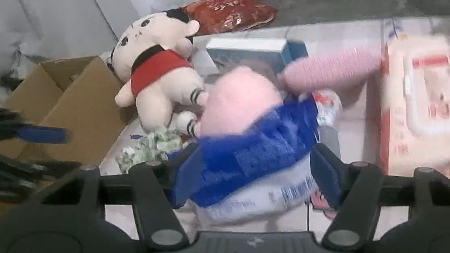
Tell me the width of the pink plush at (334, 71) in the real world.
Answer: about 38 mm
Guess the length of the pink plush at (334, 71).
Answer: about 113 mm
Need depth of the blue plastic pack at (225, 164) from the camera.
Answer: about 243 mm
What's the length of the vector from the pink plush at (334, 71) to the blue plastic pack at (225, 164)?
Answer: about 147 mm
